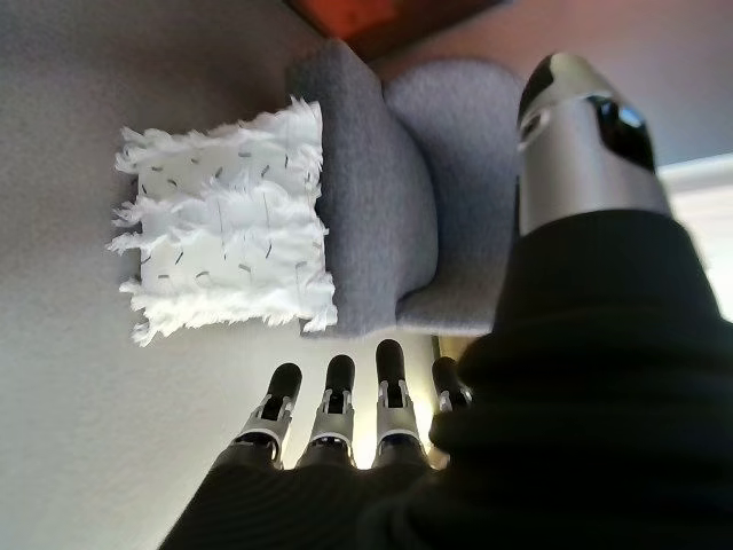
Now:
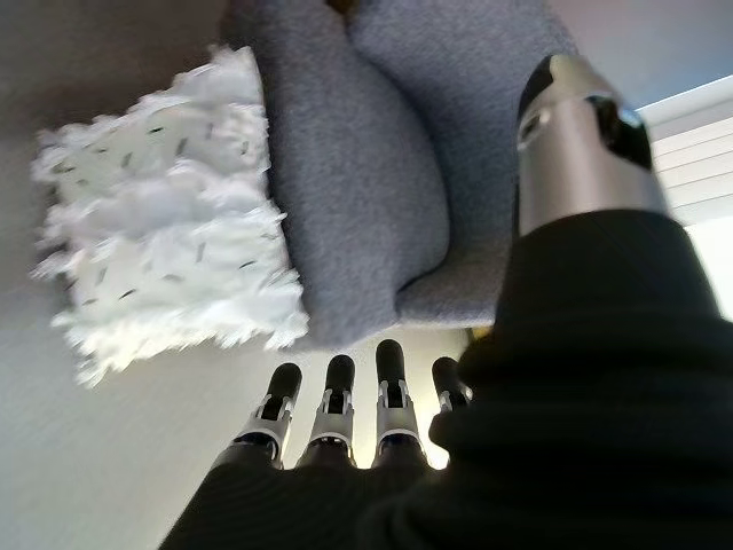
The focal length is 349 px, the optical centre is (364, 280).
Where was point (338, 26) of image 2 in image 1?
[377, 89]
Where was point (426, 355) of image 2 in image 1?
hidden
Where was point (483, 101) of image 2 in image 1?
[478, 159]
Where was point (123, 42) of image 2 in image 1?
[194, 64]
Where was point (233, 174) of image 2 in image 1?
[298, 196]
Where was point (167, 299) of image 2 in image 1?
[235, 283]
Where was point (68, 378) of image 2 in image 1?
[126, 336]
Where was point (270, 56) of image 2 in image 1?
[330, 109]
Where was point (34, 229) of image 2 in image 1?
[113, 210]
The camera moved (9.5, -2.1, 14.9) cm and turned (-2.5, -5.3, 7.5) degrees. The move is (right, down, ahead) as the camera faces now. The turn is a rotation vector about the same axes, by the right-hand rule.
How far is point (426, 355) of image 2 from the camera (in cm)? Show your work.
Same point in image 1: hidden, so can't triangulate
Estimated depth: about 147.5 cm
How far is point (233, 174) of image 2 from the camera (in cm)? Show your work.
Same point in image 1: (298, 196)
Lens distortion: small
Corrected for the turn = (298, 196) rotated by (2.5, 5.3, -7.5) degrees = (319, 188)
Shift in x = 319 - 233 = 86 px
Pixels from centre = 319 - 364 = -45 px
Depth = (focal length * move right - pixels from centre * move ahead) / shift = (349 * 9.5 - (-45) * 14.9) / 86 = (3315.5 - (-670.5)) / 86 = 3986 / 86 = 46.3 cm
